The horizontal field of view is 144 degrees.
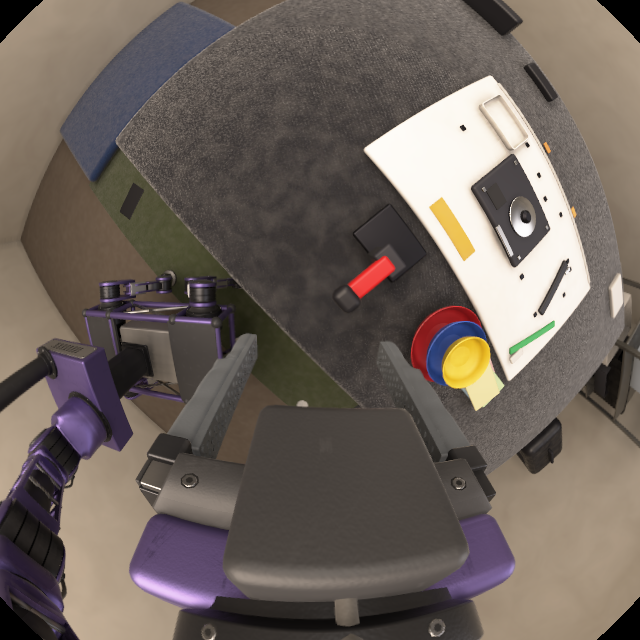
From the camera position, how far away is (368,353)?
56.0 cm

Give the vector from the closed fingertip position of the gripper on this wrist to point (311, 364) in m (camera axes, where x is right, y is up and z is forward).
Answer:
(-0.045, -0.222, 1.201)

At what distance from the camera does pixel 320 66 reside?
348 mm

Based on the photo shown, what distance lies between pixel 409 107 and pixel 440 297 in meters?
0.428

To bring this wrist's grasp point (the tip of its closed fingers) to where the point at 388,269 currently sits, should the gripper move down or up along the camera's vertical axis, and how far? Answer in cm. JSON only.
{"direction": "up", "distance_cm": 9.8}

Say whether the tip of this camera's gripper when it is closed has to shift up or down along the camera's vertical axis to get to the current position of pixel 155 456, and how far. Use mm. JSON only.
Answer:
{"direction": "down", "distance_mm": 22}

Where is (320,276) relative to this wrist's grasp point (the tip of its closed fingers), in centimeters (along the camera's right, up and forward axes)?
(0.2, 10.6, 33.5)

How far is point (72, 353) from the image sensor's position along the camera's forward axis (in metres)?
0.381

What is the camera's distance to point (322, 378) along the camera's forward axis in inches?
55.06

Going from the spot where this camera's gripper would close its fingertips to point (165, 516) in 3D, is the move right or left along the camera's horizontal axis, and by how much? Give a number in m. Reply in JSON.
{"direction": "left", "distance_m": 0.032}

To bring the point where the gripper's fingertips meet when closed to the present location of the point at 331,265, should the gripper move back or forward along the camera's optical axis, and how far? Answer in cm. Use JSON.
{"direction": "forward", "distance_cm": 32.8}

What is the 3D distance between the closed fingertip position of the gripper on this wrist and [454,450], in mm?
110

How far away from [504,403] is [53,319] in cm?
265.3

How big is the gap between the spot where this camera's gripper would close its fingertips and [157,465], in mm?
123

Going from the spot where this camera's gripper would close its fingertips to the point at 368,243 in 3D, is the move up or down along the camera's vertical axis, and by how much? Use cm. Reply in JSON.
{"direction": "up", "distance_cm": 16.5}

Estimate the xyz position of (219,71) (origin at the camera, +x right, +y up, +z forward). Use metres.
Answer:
(-0.222, 0.549, 0.339)

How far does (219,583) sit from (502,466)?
9.004 feet

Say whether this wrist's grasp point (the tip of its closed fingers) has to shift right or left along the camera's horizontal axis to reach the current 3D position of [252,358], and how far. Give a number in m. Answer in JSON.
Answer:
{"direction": "left", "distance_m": 0.039}

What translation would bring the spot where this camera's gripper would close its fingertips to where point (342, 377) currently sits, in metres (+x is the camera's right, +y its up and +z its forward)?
(0.053, -0.114, 0.411)

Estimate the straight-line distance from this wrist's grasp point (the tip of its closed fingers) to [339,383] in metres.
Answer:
0.441
